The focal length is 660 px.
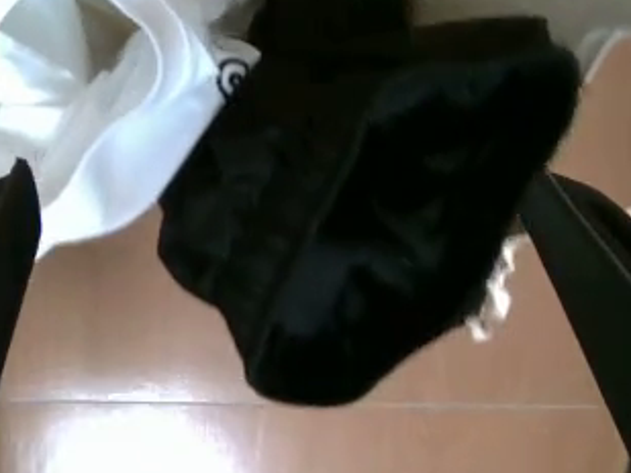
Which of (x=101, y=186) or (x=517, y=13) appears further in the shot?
(x=517, y=13)

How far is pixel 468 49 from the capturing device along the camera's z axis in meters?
0.36

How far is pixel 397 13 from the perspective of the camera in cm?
62.9

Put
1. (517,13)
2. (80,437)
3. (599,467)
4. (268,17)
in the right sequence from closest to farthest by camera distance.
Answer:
(517,13) → (268,17) → (80,437) → (599,467)

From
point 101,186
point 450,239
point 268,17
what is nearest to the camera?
point 101,186

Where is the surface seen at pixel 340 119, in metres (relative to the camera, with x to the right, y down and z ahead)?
(0.012, -0.061, 0.350)

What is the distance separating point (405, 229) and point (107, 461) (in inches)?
20.56

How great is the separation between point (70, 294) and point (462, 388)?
0.47 meters

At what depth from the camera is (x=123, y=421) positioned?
28.89 inches

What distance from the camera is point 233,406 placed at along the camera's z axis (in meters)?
0.76

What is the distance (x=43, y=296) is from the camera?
0.68 metres

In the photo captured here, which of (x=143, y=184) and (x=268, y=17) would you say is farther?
(x=268, y=17)

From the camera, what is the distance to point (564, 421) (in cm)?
86.6

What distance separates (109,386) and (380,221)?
46.2cm

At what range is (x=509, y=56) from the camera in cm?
34.3

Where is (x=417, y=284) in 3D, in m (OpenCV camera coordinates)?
(0.058, 0.028, 0.398)

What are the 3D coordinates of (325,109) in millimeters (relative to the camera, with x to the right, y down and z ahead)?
(5, -68, 358)

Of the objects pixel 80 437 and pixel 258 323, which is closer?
pixel 258 323

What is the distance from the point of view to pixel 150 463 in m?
0.75

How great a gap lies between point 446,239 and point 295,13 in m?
0.31

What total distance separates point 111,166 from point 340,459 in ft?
1.89

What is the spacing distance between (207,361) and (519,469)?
0.42 meters

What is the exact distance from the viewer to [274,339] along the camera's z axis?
406 mm
